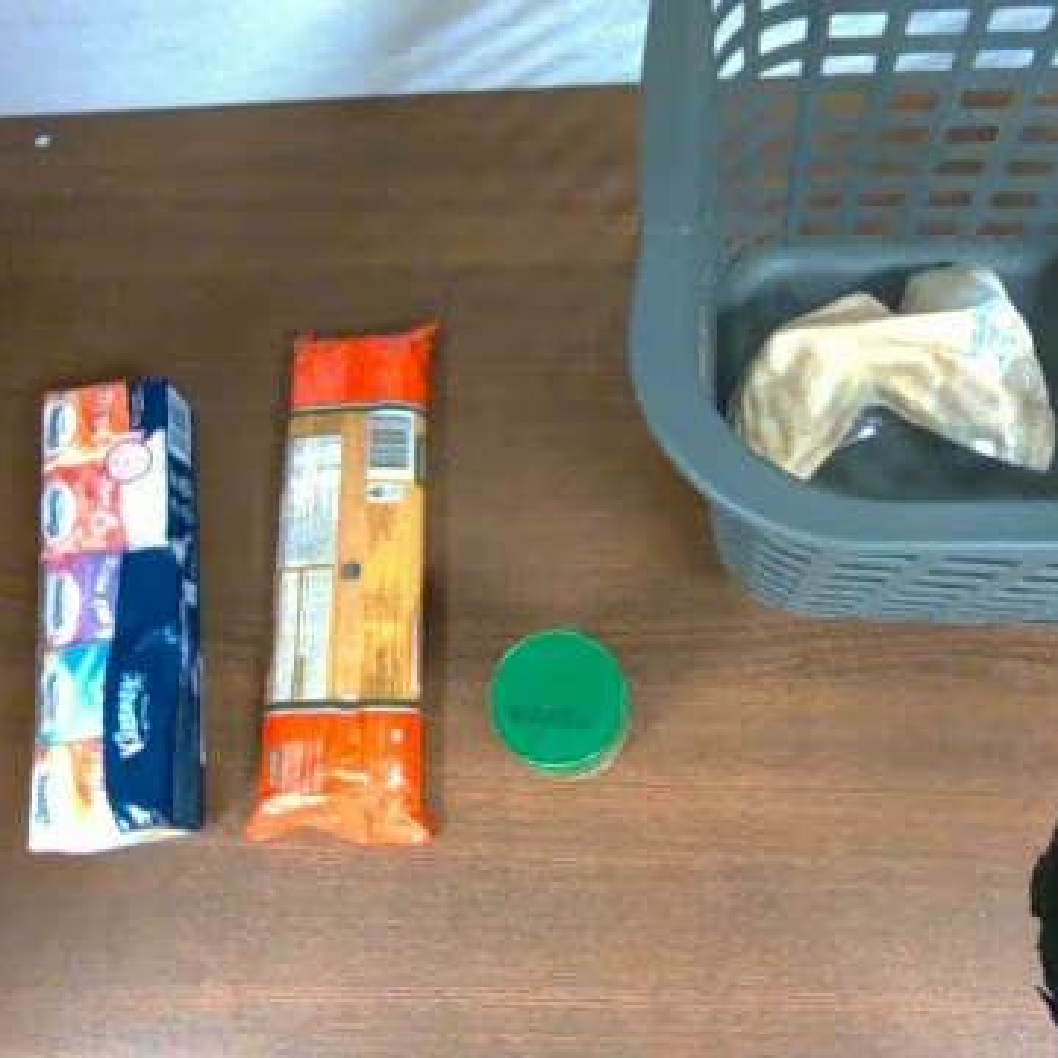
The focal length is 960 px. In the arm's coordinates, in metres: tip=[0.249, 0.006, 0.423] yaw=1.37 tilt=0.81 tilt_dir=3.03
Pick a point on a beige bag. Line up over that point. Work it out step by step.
Beige bag: at (891, 368)
Spot straight below the gripper: (625, 878)
Error right in the image ≈ 0.142 m
Error up in the image ≈ 0.248 m
Image right, in the arm's axes = (cos(yaw), sin(yaw)) = (cos(1.37), sin(1.37)) = (0.199, 0.980)
Image up, in the arm's axes = (-sin(yaw), cos(yaw)) = (-0.980, 0.199)
Move = error right · image right + error up · image up = 0.142 · (0.199, 0.980) + 0.248 · (-0.980, 0.199) = (-0.215, 0.189) m
New position = tip + move = (0.249, 0.006) + (-0.215, 0.189) = (0.034, 0.195) m
Distance to move = √((-0.215)² + 0.189²) = 0.286 m
Lined up to begin with (within 0.02 m)? 0.286 ≥ 0.02, so no
